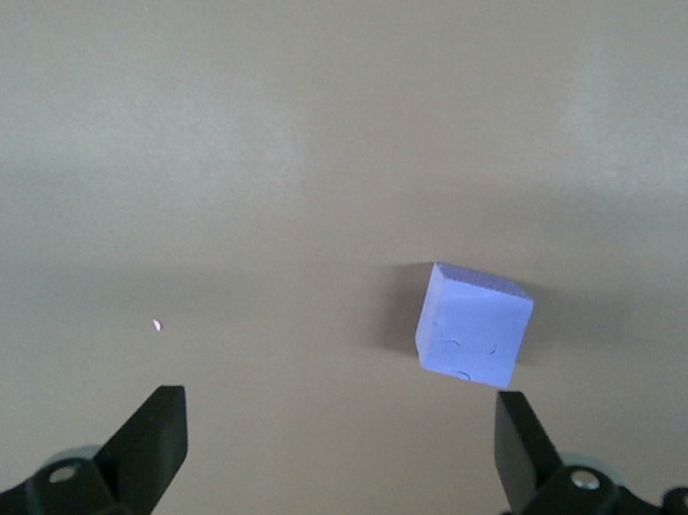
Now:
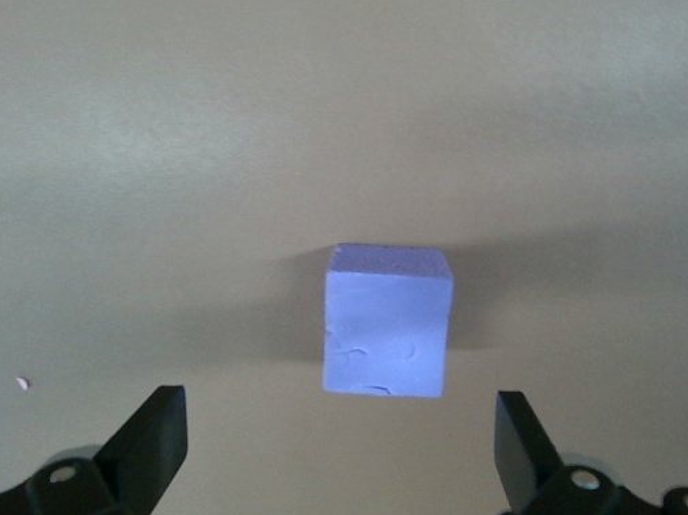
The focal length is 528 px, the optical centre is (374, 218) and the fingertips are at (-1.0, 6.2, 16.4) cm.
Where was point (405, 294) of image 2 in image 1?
[497, 306]
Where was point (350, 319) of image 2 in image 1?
[453, 316]
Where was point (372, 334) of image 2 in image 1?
[467, 331]
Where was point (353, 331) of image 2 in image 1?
[453, 326]
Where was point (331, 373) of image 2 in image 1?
[430, 355]
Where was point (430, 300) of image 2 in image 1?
[515, 314]
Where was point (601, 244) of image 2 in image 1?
[633, 301]
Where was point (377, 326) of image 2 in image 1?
[472, 325]
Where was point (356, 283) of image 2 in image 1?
[462, 291]
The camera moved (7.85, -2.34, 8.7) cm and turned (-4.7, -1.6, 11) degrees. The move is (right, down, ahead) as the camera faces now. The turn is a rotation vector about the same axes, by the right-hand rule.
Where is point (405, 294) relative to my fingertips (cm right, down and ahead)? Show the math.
In image 1: (497, 306)
Lens distortion: small
Without the rotation = (497, 306) rotated by (4.7, 1.6, -11) degrees = (522, 236)
Disparity in x = 522 − 405 = 117 px
Pixels from centre = 522 − 374 = 148 px
Depth = (focal length × move right − pixels from centre × move ahead) / disparity = (528 × 7.85 − 148 × 8.7) / 117 = (4144.8 − 1287.6) / 117 = 2857.2 / 117 = 24.4 cm
Right of the camera = (x − centre x) × depth / focal length = (405 − 374) × 24.4 / 528 = 1.4 cm
Down from the camera = (y − centre y) × depth / focal length = (294 − 218) × 24.4 / 528 = 3.5 cm
Offset = (right, down, depth) − fingertips = (1.4, 3.5, 24.4) − (-1.0, 6.2, 16.4) = (2.4, -2.7, 8.0) cm
If I closed now, would that point be between the fingertips? no
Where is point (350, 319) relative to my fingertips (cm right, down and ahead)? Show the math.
In image 1: (453, 316)
Lens distortion: small
Without the rotation = (453, 316) rotated by (4.7, 1.6, -11) degrees = (480, 254)
Disparity in x = 480 − 350 = 130 px
Pixels from centre = 480 − 374 = 106 px
Depth = (focal length × move right − pixels from centre × move ahead) / disparity = (528 × 7.85 − 106 × 8.7) / 130 = (4144.8 − 922.2) / 130 = 3222.6 / 130 = 24.8 cm
Right of the camera = (x − centre x) × depth / focal length = (350 − 374) × 24.8 / 528 = -1.1 cm
Down from the camera = (y − centre y) × depth / focal length = (319 − 218) × 24.8 / 528 = 4.7 cm
Offset = (right, down, depth) − fingertips = (-1.1, 4.7, 24.8) − (-1.0, 6.2, 16.4) = (-0.1, -1.5, 8.4) cm
If I closed now, would that point be between the fingertips? no
